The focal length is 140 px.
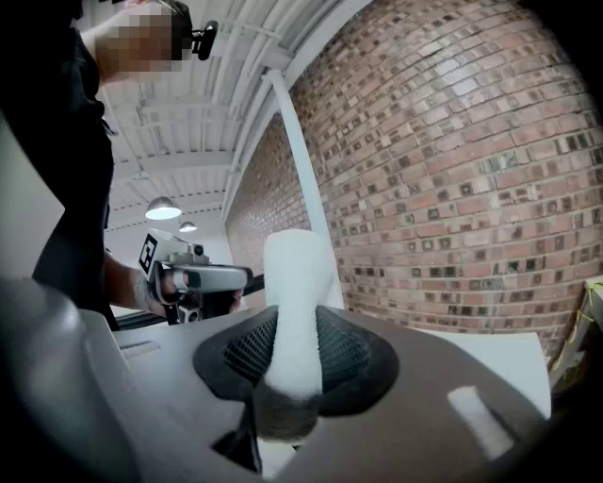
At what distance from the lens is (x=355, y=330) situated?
66mm

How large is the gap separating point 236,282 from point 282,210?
4.039 feet

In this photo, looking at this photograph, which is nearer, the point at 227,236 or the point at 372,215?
the point at 372,215

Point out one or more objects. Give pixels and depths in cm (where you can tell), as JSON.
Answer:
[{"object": "lamp", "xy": [162, 210]}, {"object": "cloth", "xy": [297, 274], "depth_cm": 10.9}]

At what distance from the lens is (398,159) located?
0.503 m

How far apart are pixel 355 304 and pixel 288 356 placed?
91.6cm

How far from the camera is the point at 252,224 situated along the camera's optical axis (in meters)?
2.102

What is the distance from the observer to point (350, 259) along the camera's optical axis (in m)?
0.827

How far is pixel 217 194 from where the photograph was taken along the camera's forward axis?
10.175ft

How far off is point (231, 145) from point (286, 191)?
5.059ft

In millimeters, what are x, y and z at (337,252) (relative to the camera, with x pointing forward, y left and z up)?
(900, -231, -93)

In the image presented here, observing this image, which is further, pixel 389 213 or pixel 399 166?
pixel 389 213

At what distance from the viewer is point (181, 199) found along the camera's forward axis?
2.607m

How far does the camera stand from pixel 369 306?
2.509 ft

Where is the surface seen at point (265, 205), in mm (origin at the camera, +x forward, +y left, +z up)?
(1607, 431, 383)

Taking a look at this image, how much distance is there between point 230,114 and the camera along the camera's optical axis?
1.172m

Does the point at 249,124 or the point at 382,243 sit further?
the point at 249,124

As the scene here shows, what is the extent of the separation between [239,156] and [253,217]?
900 millimetres
